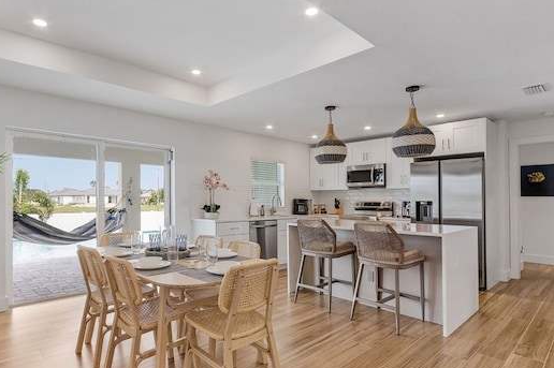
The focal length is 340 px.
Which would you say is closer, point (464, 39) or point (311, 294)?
point (464, 39)

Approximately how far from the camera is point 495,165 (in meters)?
5.09

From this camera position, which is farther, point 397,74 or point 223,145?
point 223,145

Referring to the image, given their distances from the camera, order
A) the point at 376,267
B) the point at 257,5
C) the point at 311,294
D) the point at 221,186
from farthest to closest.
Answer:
the point at 221,186 → the point at 311,294 → the point at 376,267 → the point at 257,5

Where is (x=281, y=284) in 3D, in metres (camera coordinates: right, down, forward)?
(0.07, 1.44, 4.76)

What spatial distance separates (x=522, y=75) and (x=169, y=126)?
4292 millimetres

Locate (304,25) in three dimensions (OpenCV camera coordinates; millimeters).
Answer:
(227, -1332, 2852)

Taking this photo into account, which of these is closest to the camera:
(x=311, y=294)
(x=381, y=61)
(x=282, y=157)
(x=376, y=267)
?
(x=381, y=61)

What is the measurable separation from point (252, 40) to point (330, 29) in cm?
70

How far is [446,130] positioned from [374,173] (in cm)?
139

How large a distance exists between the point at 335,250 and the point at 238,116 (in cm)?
243

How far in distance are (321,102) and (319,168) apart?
3.01 meters

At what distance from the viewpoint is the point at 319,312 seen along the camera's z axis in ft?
11.7

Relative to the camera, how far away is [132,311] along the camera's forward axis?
195cm

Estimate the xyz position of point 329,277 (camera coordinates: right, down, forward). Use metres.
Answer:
(0.57, 1.04, 3.72)

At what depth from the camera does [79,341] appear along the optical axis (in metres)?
2.58

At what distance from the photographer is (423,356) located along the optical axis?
2.62 metres

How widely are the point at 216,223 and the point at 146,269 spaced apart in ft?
9.03

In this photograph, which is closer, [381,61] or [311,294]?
[381,61]

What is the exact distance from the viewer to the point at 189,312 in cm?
212

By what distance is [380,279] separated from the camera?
3737 mm

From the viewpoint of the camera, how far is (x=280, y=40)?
3103 mm

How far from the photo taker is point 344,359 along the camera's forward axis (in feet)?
8.30
